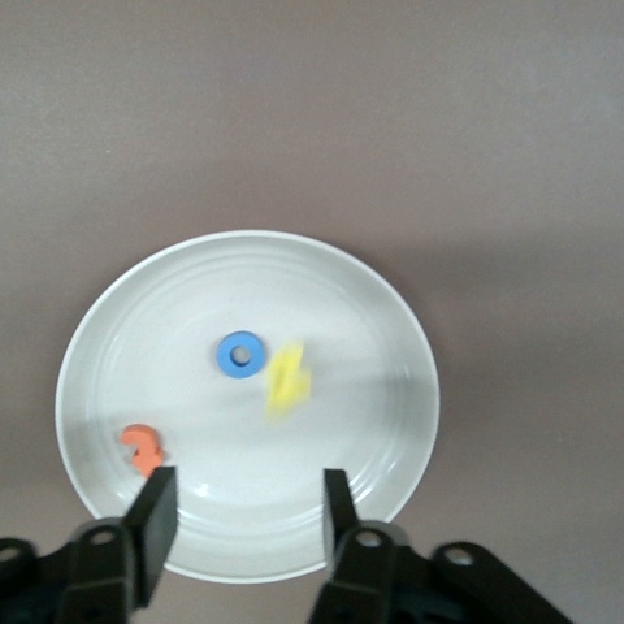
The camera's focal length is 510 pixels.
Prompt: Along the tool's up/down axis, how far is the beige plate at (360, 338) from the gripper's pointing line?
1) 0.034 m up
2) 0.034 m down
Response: 1

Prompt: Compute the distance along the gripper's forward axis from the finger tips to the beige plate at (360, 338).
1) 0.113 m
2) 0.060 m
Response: 1

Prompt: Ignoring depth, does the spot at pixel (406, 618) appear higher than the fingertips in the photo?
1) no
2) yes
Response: 1

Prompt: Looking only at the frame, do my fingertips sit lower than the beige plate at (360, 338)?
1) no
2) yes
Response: 2

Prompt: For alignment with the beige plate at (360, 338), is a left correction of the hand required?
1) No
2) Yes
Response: 1

